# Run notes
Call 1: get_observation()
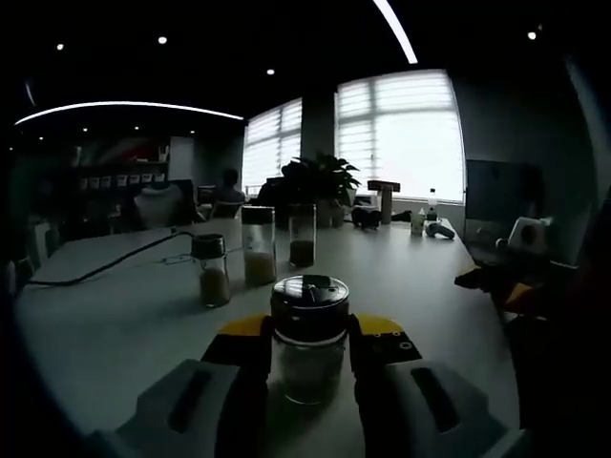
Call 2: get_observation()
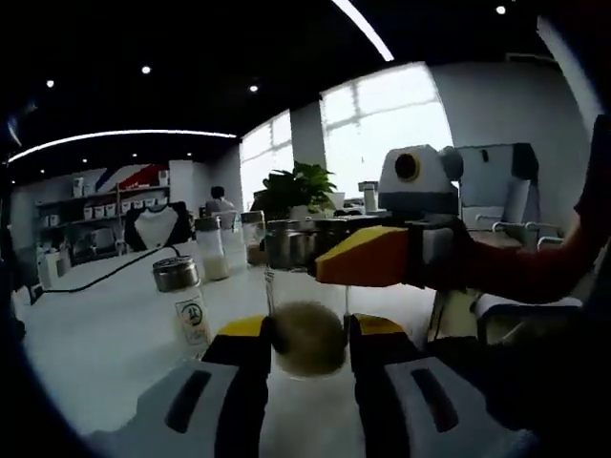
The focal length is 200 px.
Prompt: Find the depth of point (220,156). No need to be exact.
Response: 4.7 m from the camera.

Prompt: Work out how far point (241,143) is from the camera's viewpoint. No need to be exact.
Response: About 4.1 m from the camera.

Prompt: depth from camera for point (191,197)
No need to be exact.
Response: 4.4 m or so.

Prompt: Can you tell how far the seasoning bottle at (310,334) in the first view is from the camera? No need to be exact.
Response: It's roughly 0.1 m from the lens.

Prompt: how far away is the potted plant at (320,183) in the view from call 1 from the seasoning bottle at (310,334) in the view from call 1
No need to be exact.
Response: About 0.9 m apart.

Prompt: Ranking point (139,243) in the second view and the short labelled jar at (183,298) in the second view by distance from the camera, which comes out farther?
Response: Point (139,243) in the second view is the more distant one.

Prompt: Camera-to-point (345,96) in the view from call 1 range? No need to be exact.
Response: That's 2.5 m.

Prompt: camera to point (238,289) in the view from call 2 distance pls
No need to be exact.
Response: I'd say 0.3 m.

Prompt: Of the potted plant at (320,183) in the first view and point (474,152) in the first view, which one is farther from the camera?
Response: It would be point (474,152) in the first view.

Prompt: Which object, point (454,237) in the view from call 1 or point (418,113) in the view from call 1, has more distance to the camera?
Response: I think point (418,113) in the view from call 1.

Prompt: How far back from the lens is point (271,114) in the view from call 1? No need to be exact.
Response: 3.4 m or so.

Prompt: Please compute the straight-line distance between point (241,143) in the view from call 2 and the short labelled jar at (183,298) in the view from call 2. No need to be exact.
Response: approx 4.7 m

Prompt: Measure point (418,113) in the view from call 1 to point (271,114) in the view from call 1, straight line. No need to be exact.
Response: Straight line: 2.7 m.

